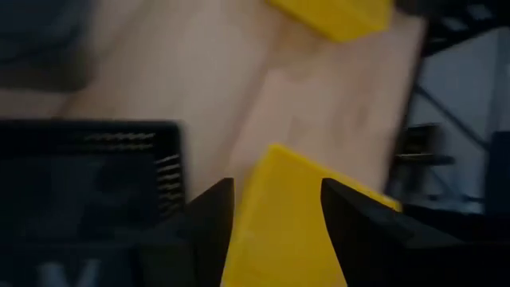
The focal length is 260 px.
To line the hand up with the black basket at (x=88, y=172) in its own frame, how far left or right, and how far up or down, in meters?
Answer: 0.140 meters to the left, 0.031 meters down
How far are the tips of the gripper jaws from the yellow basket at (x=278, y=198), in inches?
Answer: 6.2 inches
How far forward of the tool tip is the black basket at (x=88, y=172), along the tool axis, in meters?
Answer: 0.080 meters
